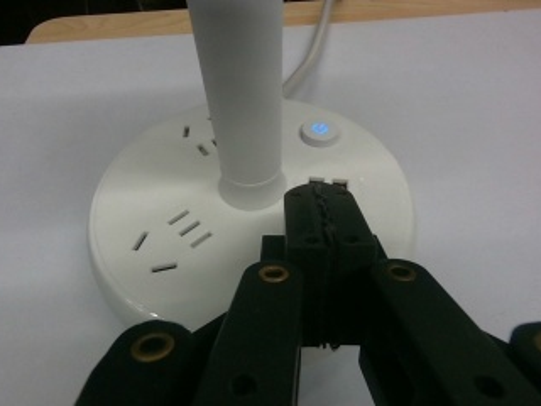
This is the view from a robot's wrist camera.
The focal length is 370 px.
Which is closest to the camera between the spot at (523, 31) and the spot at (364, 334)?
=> the spot at (364, 334)
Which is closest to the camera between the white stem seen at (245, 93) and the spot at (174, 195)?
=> the white stem seen at (245, 93)
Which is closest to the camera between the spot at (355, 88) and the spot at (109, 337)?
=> the spot at (109, 337)
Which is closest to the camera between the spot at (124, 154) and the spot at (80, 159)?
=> the spot at (124, 154)
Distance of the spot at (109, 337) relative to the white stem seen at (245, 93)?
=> approx. 95 mm
